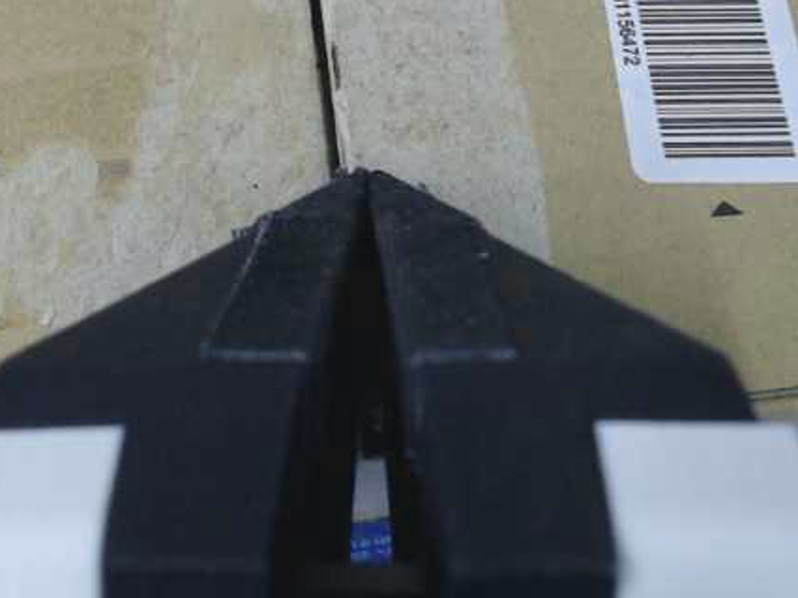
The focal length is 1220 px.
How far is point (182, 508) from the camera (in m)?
0.079
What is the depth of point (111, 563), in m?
0.077
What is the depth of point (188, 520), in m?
0.078
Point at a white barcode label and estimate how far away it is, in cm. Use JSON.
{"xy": [709, 23], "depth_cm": 19.2}
